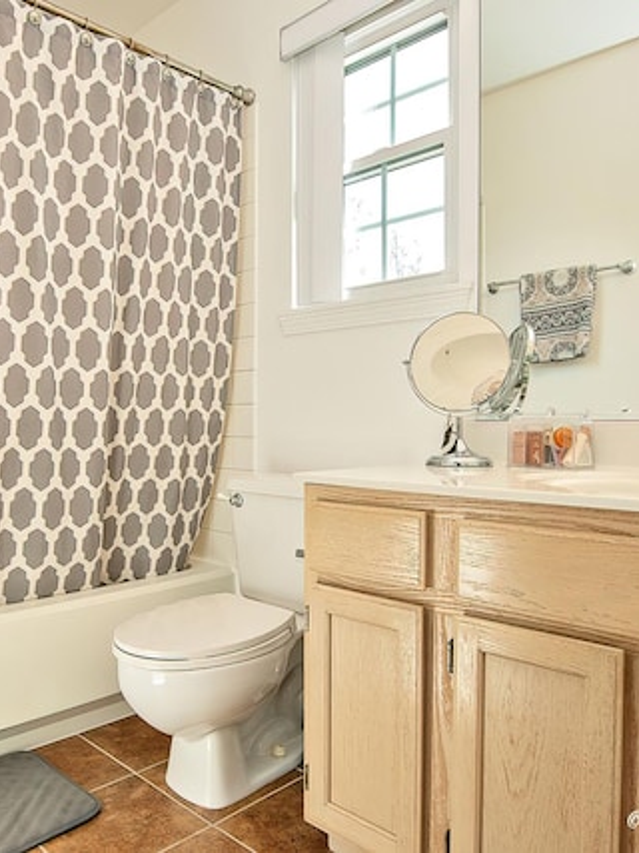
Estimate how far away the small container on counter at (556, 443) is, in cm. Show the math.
Endpoints: (507, 442), (593, 443)
True size ≈ 19.9 cm
Size in pixels = √((593 − 507)² + (443 − 442)²) = 86 px
Focal length ≈ 660 px
Distance from the camera = focal length × true size ÷ size in pixels = 660 × 19.9 ÷ 86 = 152.7 cm
